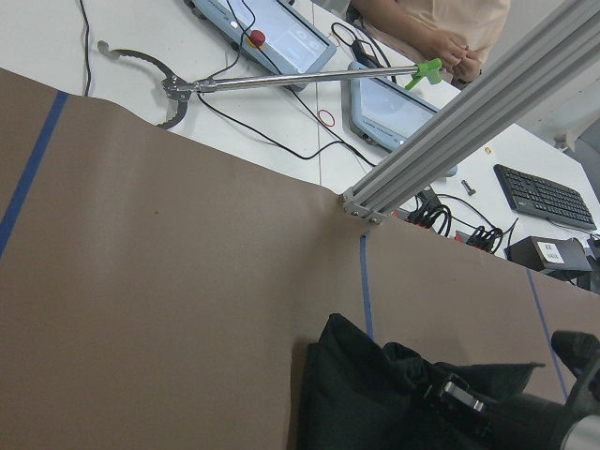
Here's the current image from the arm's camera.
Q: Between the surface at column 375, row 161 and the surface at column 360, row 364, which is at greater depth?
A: The surface at column 375, row 161.
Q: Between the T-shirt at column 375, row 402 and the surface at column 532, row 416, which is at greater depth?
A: The T-shirt at column 375, row 402.
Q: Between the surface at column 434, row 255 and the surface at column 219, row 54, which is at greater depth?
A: The surface at column 219, row 54.
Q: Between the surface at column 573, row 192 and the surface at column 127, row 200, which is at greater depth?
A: The surface at column 573, row 192.
